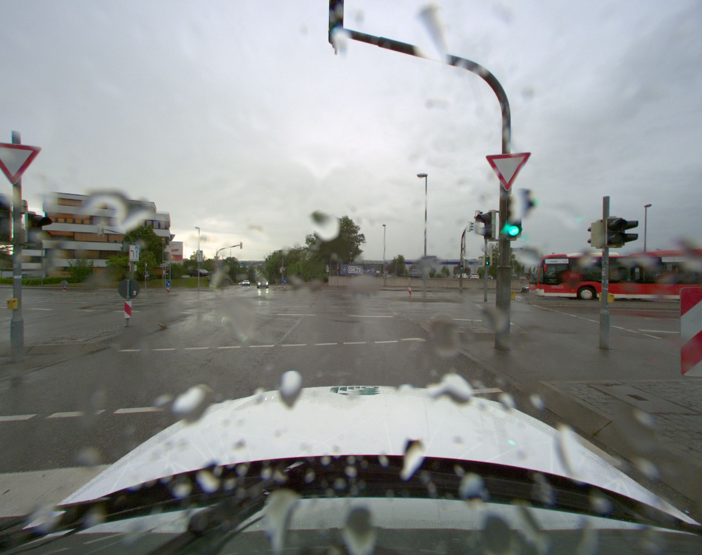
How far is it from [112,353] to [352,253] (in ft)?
138

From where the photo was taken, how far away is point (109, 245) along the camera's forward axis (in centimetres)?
5720

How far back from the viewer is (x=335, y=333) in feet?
26.3

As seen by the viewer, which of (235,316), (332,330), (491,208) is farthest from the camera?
(235,316)

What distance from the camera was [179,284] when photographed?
55502 mm

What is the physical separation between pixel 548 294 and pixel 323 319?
1664 centimetres

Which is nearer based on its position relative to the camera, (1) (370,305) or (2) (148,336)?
(2) (148,336)

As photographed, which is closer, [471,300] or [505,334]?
[505,334]

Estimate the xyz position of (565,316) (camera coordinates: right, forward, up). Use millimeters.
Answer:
(8300, 11711, -1480)

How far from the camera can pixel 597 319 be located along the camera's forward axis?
292 centimetres

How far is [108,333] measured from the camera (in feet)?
27.4

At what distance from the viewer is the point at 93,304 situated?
824 centimetres

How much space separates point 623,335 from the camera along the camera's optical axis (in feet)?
9.33

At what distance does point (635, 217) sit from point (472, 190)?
3695 mm

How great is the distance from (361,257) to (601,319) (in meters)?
47.3

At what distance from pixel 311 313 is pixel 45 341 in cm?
781

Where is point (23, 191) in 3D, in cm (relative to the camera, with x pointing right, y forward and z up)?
(-621, 565, 161)

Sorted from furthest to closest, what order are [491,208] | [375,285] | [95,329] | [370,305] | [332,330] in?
[375,285] → [370,305] → [95,329] → [332,330] → [491,208]

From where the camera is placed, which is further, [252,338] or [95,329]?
[95,329]

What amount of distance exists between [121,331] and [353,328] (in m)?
6.53

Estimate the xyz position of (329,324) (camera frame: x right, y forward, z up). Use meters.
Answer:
(-0.69, 9.50, -1.46)

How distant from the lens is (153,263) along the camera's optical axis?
171 feet

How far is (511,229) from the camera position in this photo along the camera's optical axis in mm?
5933
